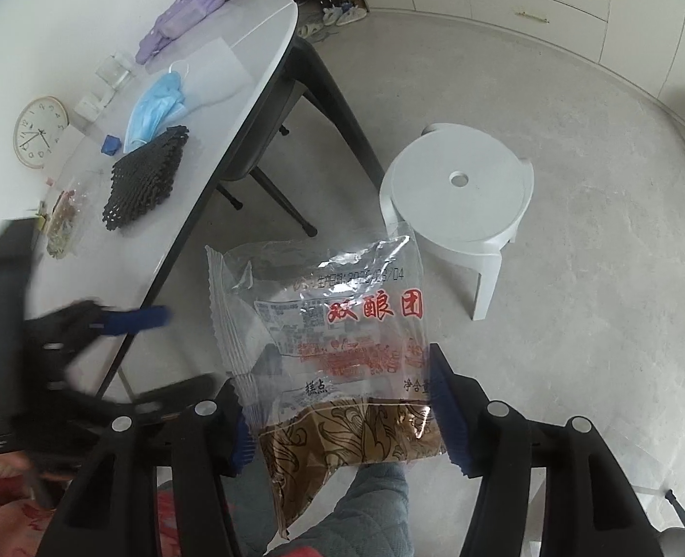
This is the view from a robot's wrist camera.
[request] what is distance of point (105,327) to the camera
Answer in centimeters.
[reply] 15.7 cm.
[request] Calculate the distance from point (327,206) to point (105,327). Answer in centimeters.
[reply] 99.9 cm.
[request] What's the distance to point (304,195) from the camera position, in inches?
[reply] 45.5 in.
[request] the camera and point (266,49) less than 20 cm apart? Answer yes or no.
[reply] No.
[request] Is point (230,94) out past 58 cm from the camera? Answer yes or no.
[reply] No.
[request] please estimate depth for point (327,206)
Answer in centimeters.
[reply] 110.3 cm.
